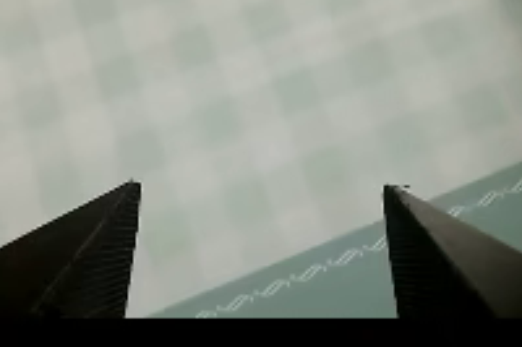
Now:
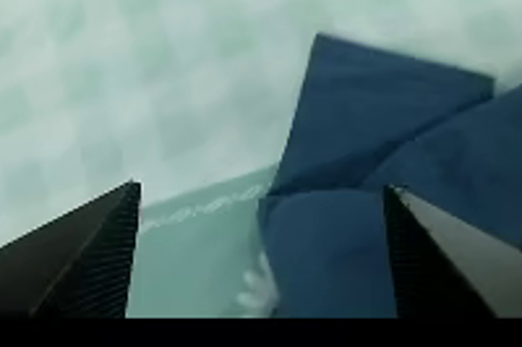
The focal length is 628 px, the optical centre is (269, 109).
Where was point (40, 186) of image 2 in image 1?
out of view
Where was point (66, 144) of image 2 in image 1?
out of view
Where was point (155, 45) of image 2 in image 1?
[52, 161]
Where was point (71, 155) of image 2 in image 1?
out of view
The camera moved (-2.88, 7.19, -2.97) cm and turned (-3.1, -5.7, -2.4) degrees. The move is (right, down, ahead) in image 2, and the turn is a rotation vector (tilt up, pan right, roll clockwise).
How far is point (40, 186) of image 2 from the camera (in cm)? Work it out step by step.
Match in image 1: out of view, so can't triangulate
Estimated depth: about 59.4 cm
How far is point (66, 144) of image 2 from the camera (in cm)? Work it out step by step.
Match in image 1: out of view, so can't triangulate
Estimated depth: about 60.2 cm
